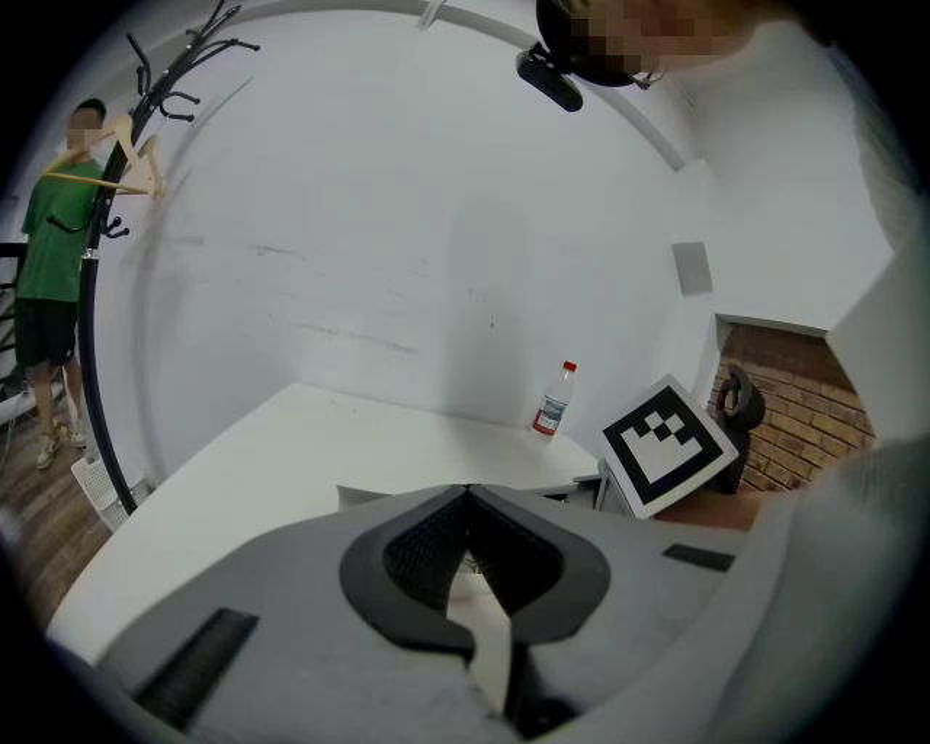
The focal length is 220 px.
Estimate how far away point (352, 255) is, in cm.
44.1
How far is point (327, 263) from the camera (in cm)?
43.0
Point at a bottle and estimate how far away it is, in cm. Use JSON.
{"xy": [557, 398], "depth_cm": 52.9}
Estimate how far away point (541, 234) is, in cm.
53.5
